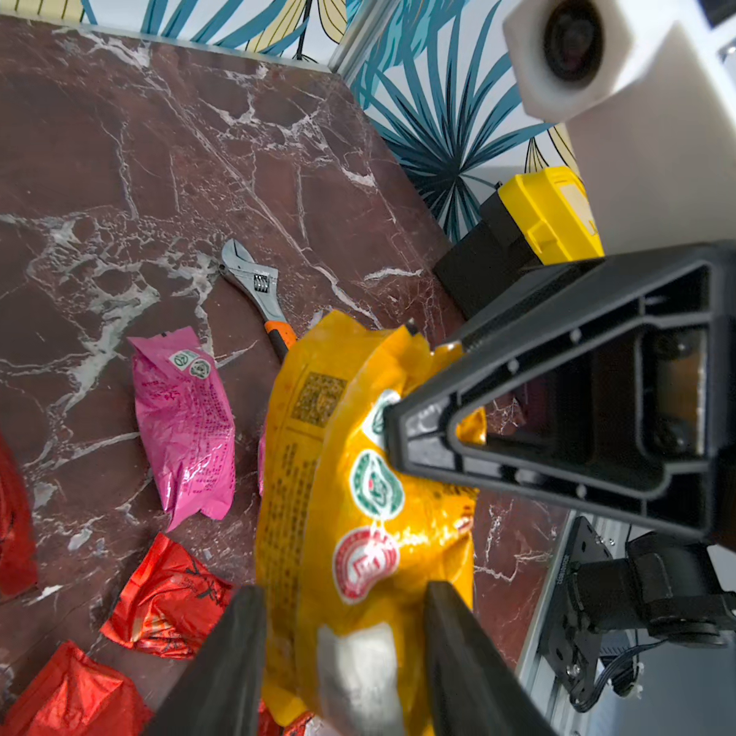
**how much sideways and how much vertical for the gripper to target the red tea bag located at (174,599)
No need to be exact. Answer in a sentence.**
To point right at the red tea bag located at (174,599), I need to shift 10cm to the left and 13cm down.

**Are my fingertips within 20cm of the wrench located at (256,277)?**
no

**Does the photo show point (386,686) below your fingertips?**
Yes.

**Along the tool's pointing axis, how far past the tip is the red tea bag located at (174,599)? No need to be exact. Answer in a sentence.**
The gripper's remaining advance to be level with the red tea bag located at (174,599) is 9cm.

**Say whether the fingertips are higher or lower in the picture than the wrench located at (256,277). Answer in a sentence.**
In the picture, the fingertips appear lower than the wrench located at (256,277).

